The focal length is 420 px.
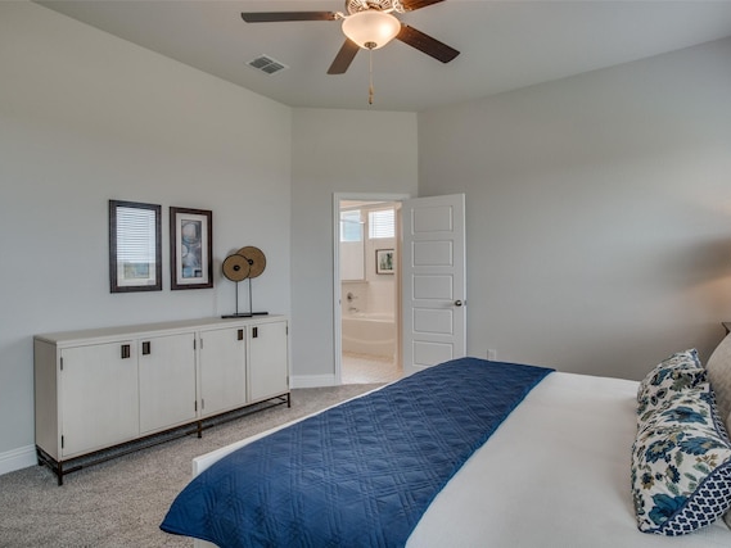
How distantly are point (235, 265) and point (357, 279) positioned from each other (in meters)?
3.67

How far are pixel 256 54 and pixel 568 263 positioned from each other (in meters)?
3.22

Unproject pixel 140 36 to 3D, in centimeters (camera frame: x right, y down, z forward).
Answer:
(-166, -176, 311)

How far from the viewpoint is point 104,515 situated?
2109mm

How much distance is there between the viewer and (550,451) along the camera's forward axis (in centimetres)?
140

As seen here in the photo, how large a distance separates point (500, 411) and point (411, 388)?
45 centimetres

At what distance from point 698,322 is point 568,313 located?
3.04 ft

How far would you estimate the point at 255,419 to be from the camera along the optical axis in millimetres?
3517

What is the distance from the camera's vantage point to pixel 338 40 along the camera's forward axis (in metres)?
3.15

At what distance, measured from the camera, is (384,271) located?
703cm

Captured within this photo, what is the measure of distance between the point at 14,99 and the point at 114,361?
1.76 m

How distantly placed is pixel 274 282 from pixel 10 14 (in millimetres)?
2726

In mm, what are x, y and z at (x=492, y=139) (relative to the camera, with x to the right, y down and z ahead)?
(1275, -1351, 4201)

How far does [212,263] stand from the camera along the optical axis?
3.75 m

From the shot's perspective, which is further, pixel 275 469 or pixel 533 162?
pixel 533 162

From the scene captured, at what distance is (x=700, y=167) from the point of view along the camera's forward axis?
326 centimetres

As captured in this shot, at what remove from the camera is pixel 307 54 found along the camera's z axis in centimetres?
334

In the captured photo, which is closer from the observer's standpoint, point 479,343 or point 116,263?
point 116,263

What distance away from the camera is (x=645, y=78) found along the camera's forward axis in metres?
3.46

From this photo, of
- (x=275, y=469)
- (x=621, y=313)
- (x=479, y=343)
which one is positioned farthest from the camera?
(x=479, y=343)

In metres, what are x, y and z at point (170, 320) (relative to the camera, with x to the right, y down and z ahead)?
(-1.60, 0.38, 3.44)

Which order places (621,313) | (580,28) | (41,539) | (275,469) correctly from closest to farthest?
(275,469), (41,539), (580,28), (621,313)

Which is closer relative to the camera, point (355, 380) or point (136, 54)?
point (136, 54)
